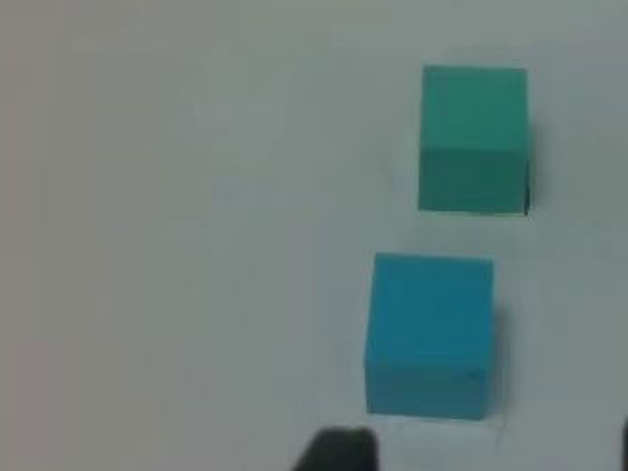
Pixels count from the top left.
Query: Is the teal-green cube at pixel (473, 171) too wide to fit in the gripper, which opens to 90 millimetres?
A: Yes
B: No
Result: B
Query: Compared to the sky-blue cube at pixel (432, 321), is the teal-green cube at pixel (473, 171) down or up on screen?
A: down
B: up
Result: B
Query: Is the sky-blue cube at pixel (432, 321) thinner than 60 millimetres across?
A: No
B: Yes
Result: B
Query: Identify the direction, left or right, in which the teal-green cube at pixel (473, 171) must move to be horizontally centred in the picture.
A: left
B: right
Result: A
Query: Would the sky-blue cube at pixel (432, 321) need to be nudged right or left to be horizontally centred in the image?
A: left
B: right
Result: A
